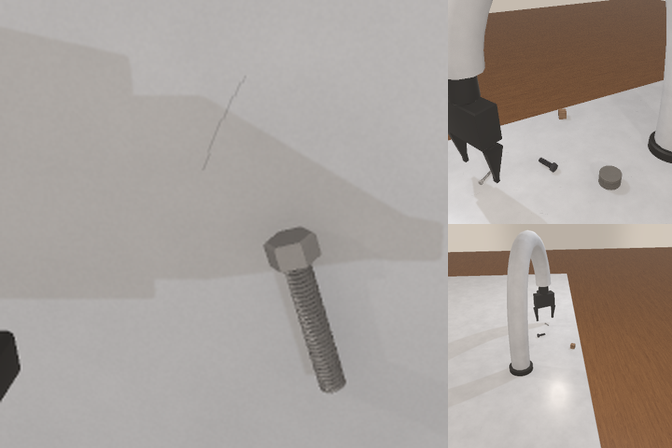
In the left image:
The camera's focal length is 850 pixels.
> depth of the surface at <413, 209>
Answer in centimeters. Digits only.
14.0
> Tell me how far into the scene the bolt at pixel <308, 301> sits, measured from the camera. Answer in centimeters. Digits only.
14.3
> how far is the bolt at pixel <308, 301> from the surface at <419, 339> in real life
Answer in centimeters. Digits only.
2.3
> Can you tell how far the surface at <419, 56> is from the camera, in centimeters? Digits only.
13.1
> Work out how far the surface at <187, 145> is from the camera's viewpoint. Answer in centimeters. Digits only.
14.1
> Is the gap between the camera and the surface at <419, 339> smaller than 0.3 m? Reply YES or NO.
YES
